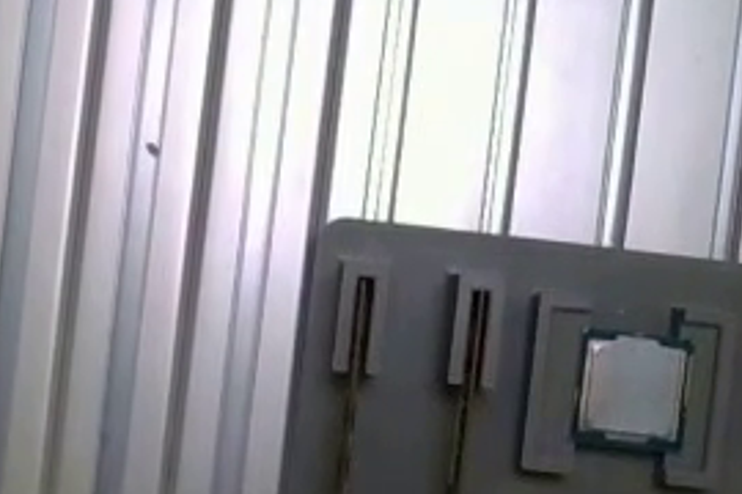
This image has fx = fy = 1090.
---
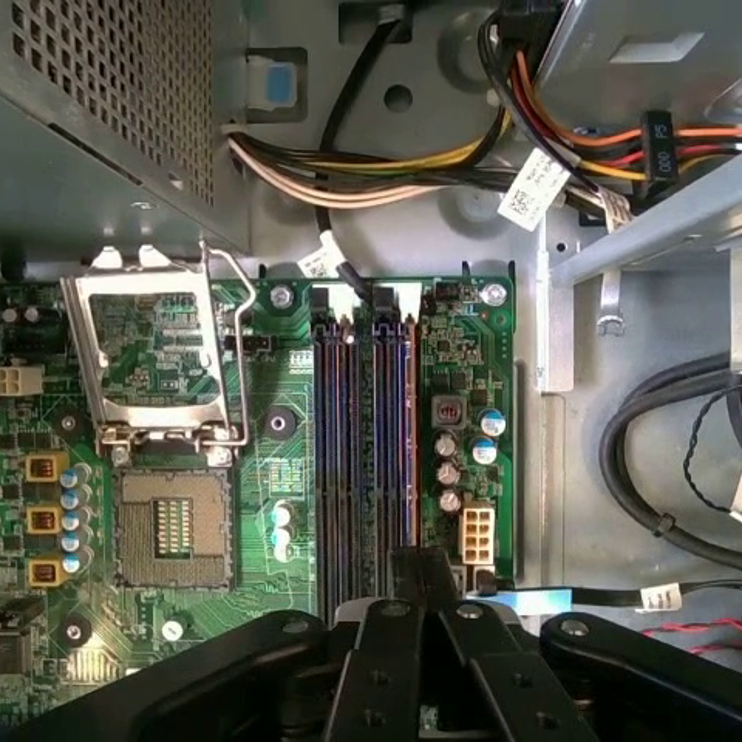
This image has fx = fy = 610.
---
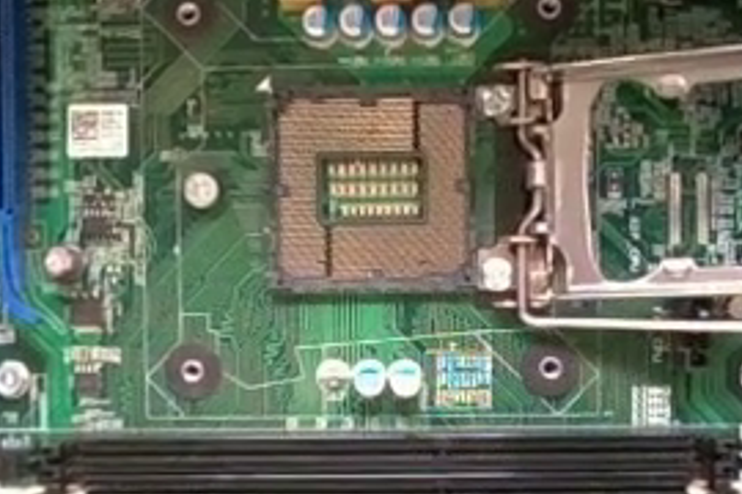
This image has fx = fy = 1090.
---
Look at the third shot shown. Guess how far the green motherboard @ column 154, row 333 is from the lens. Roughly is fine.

0.23 meters

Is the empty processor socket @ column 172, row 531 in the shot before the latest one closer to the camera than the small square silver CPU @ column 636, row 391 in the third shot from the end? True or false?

True

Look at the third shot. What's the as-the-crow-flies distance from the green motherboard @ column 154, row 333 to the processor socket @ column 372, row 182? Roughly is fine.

0.06 meters

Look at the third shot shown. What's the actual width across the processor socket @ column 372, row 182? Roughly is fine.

0.04 meters

